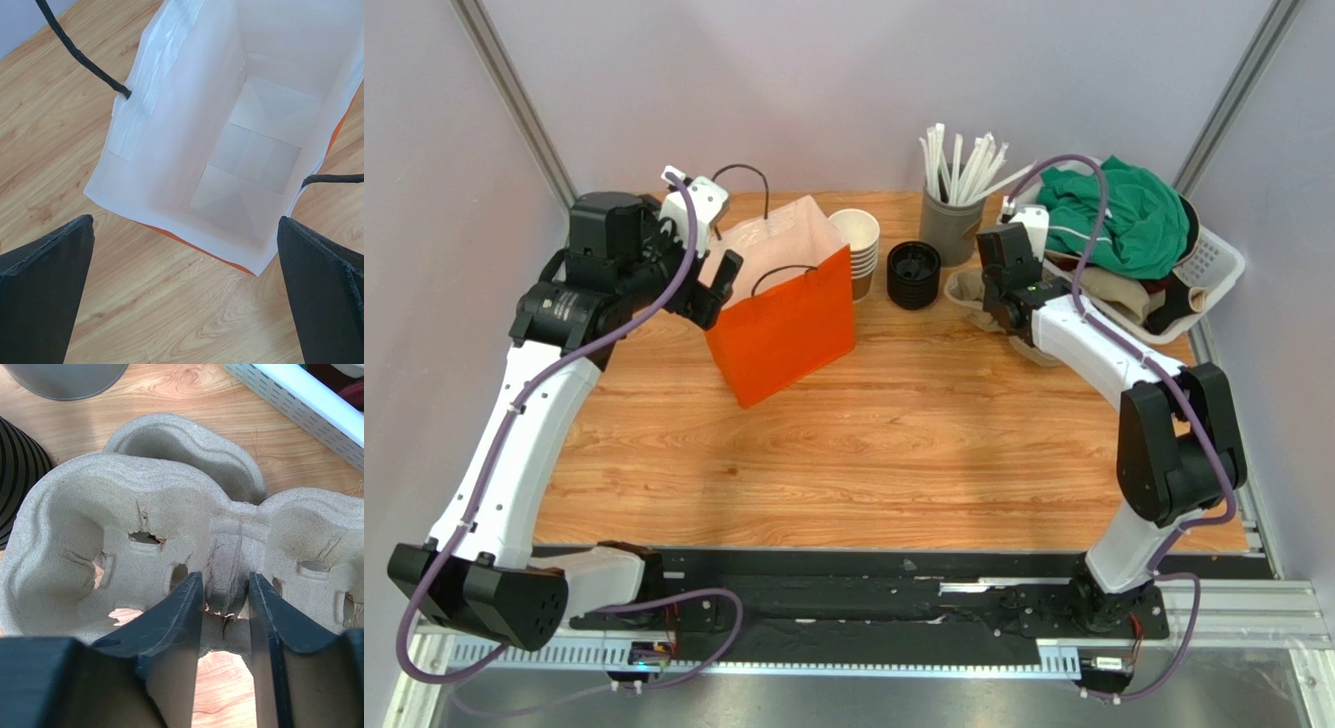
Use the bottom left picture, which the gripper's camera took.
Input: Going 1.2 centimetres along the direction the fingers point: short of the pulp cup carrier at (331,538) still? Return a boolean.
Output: True
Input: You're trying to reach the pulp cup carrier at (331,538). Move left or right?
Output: Right.
